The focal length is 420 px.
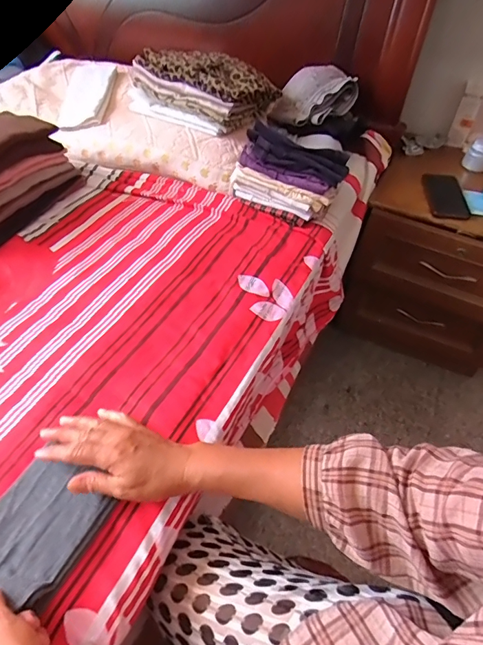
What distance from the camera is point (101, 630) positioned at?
0.40 m

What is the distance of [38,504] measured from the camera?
449 millimetres

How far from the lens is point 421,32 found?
82.6 cm

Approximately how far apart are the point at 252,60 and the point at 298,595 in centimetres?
118.5

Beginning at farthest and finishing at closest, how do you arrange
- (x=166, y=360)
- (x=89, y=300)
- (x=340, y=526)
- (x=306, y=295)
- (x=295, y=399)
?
(x=295, y=399)
(x=306, y=295)
(x=89, y=300)
(x=166, y=360)
(x=340, y=526)

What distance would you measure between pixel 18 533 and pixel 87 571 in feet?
0.26

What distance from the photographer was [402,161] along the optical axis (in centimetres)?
102.1

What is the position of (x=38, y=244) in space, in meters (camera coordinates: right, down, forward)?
(-0.366, -0.140, 0.758)

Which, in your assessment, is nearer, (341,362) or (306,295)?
(306,295)

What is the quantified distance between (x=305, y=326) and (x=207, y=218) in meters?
0.28

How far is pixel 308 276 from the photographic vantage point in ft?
2.41

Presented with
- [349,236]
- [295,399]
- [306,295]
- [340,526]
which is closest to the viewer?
[340,526]

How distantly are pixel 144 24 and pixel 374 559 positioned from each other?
1.39 metres

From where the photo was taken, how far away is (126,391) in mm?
559

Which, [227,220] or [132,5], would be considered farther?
[132,5]

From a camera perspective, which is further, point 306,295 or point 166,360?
point 306,295

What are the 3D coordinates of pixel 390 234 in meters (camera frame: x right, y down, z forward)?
(0.325, -0.191, 0.915)

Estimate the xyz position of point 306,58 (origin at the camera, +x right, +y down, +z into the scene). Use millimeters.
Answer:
(155, -630, 1001)

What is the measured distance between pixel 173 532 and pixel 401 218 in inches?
29.80

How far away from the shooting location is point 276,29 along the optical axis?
1.02 meters

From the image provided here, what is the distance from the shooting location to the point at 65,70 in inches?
43.08

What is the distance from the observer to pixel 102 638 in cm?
39.7

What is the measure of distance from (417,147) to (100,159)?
2.553 feet
